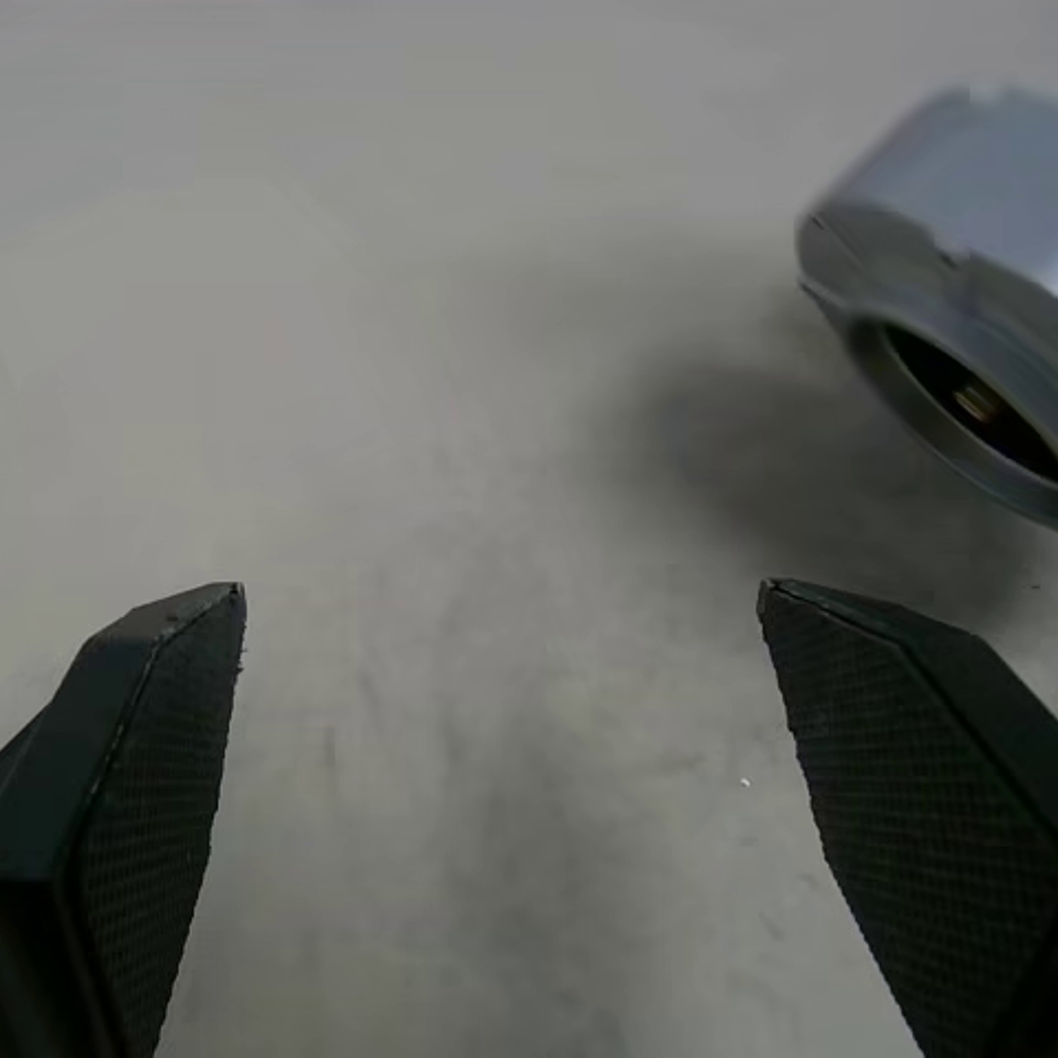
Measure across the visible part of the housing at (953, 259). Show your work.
True size: about 6.3 cm
Opposite edges: (953, 91), (953, 466)
Size in the image = 466 - 91 = 375 px
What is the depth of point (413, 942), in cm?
14.2
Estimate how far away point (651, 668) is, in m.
0.169
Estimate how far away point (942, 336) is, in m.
0.127
